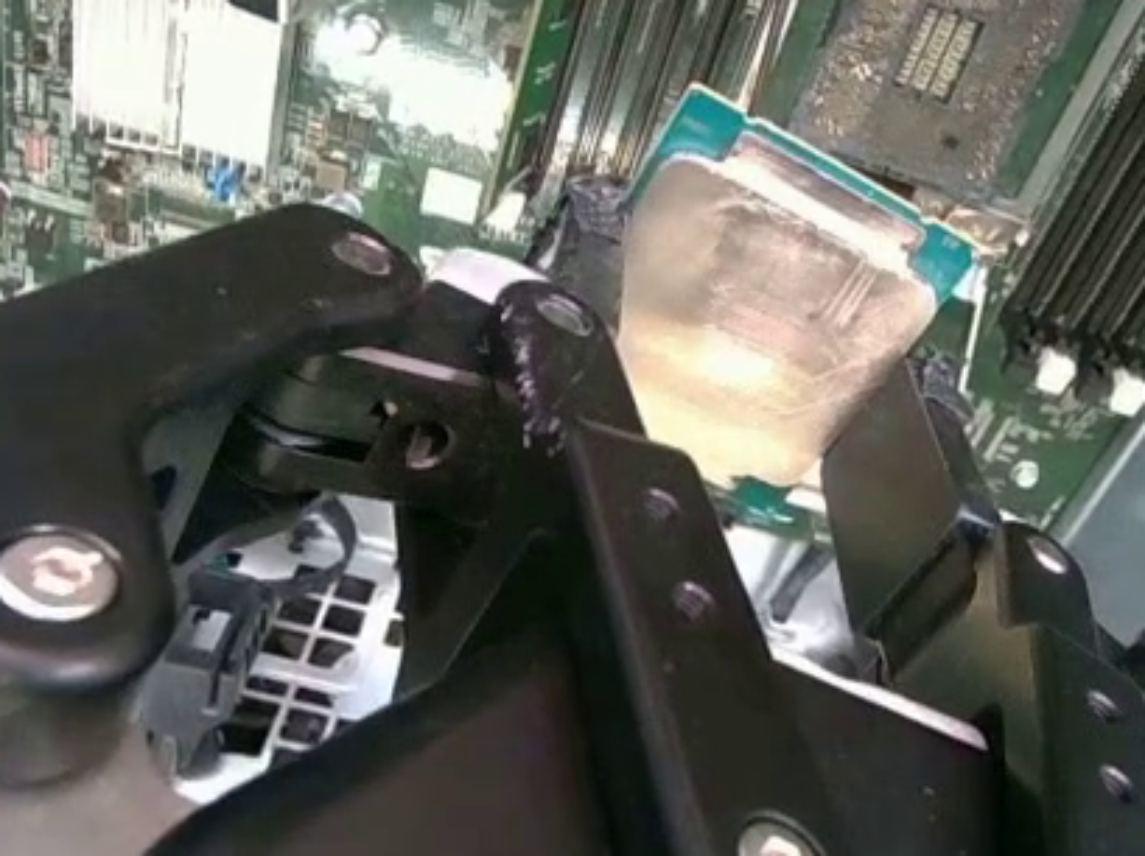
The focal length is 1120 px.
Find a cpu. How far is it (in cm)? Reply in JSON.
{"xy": [771, 292], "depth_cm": 14.3}
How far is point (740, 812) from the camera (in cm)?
6.4
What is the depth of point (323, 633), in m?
0.32
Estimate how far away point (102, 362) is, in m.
0.08
